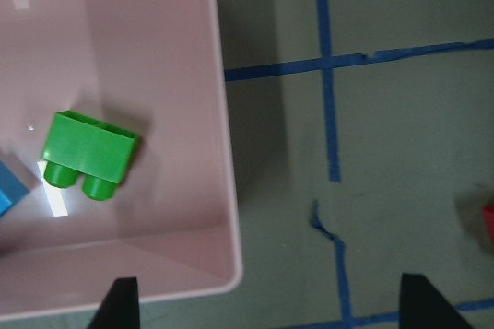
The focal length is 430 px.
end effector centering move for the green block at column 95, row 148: left 4.7 inches and up 1.0 inches
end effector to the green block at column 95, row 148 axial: 6.8 inches
